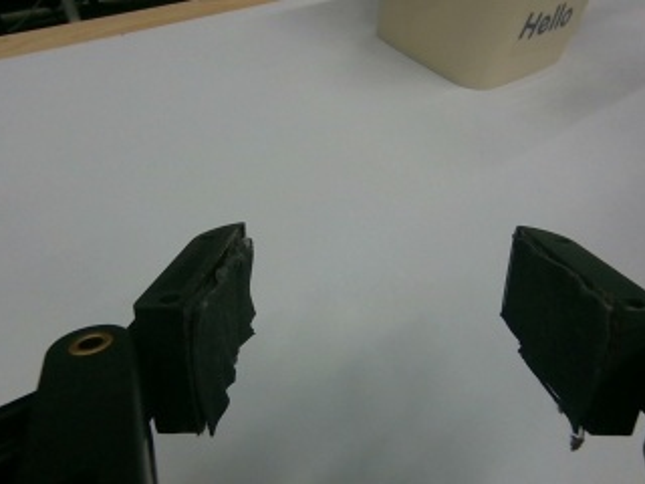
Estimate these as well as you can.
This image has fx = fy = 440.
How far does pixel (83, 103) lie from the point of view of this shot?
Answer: 32.3 centimeters
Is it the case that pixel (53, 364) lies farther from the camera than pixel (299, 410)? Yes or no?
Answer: no
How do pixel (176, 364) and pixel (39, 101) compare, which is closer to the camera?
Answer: pixel (176, 364)
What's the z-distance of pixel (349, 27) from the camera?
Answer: 43.3 centimeters
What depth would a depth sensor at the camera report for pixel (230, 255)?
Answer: 9.0 centimeters
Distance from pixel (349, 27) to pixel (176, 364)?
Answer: 43.3 centimeters
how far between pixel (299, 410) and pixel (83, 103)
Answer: 27.6 centimeters
